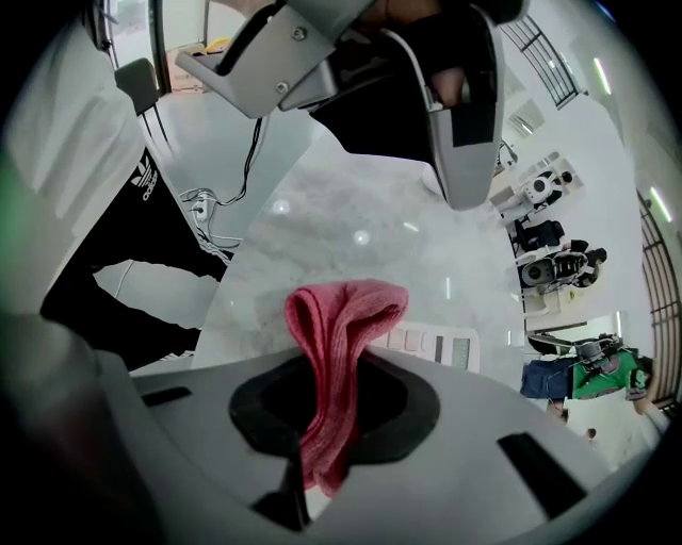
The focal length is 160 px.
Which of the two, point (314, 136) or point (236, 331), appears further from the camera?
point (314, 136)

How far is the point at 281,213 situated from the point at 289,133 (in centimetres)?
110.5

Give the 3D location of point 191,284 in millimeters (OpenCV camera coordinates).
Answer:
(-791, 100, 670)

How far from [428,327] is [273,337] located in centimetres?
13.9

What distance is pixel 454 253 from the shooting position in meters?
0.222

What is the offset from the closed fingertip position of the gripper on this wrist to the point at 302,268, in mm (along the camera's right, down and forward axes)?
(-26, -51, 30)

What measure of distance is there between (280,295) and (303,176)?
0.436 feet

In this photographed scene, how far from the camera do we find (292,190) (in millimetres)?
156

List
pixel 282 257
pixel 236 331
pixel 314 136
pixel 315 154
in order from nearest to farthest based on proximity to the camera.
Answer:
pixel 236 331 → pixel 282 257 → pixel 315 154 → pixel 314 136

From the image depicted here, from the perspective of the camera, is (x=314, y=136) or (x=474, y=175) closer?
(x=474, y=175)

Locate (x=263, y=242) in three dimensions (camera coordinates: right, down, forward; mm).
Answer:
(-67, -21, 132)

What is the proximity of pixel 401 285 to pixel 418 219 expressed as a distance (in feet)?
0.353

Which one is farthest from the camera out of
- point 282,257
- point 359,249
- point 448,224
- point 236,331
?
point 448,224

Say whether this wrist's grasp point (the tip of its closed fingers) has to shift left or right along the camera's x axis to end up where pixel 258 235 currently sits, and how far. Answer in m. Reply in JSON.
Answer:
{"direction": "left", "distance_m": 0.065}

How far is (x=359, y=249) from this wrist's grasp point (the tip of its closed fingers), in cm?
9.3

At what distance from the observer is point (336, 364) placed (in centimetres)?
7.6

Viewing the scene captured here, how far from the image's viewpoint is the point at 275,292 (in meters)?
0.124

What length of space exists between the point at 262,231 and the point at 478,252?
0.367 m

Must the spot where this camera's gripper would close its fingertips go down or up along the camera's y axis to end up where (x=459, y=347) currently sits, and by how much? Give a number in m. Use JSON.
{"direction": "down", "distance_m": 0.029}

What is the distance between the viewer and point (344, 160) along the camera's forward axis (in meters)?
0.197

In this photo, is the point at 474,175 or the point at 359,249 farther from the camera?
the point at 359,249

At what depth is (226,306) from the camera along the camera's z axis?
0.107 m

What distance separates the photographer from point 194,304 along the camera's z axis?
0.656 meters

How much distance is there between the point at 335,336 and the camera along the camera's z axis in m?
0.080

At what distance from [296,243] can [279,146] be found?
1075 millimetres

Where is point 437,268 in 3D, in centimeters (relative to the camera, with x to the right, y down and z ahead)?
(13.1, 0.4, 19.6)

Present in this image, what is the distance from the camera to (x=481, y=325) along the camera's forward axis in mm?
205
